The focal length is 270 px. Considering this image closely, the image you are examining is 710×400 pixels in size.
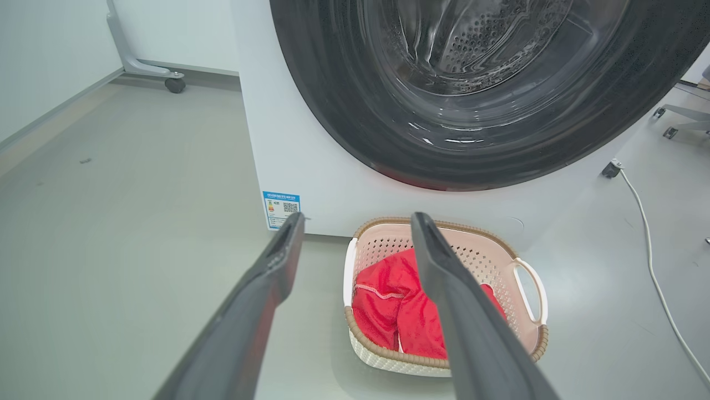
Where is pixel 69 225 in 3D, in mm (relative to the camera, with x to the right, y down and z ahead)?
(-604, 25, 532)

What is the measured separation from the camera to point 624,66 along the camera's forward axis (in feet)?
1.046

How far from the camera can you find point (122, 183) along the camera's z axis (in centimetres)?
63.5

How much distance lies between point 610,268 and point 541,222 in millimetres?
420

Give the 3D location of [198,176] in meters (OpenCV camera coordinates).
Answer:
(-0.416, -0.095, 0.696)

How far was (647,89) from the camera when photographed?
1.068 feet

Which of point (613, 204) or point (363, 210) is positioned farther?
point (613, 204)

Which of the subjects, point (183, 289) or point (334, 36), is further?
point (183, 289)

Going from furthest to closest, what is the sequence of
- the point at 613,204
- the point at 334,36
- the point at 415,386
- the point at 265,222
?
the point at 613,204
the point at 265,222
the point at 415,386
the point at 334,36

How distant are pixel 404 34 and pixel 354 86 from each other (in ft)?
0.308

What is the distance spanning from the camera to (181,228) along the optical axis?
58.2 cm

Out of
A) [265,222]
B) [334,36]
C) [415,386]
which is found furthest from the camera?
[265,222]

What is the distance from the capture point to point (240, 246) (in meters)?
0.576

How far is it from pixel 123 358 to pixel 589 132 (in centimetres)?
77.7

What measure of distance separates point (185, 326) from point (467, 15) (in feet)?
2.075

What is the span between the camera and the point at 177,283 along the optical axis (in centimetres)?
49.7

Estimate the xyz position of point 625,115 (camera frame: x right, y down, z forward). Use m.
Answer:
(0.371, -0.135, 0.353)

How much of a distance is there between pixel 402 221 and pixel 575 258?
61.1 centimetres

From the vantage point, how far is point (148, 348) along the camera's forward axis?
0.414m

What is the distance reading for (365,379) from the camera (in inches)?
17.47

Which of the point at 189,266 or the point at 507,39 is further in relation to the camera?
the point at 189,266

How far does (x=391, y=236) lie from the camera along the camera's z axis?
0.506m

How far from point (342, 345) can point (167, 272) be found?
1.189 feet
